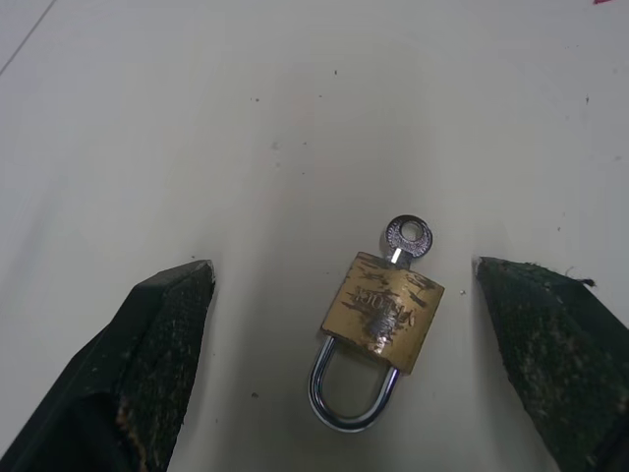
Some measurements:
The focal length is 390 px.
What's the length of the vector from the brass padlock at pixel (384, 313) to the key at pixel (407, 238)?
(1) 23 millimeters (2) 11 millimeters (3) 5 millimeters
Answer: 1
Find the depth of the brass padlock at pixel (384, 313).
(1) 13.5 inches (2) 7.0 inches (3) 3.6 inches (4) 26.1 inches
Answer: 3
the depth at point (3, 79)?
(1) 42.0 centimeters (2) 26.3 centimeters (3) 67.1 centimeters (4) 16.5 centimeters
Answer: 4
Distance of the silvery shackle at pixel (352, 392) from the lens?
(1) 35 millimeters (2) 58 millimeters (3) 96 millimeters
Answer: 3
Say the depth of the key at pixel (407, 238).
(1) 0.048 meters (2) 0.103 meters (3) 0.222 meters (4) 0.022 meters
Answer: 2
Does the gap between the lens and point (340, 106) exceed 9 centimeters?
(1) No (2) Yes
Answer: 2
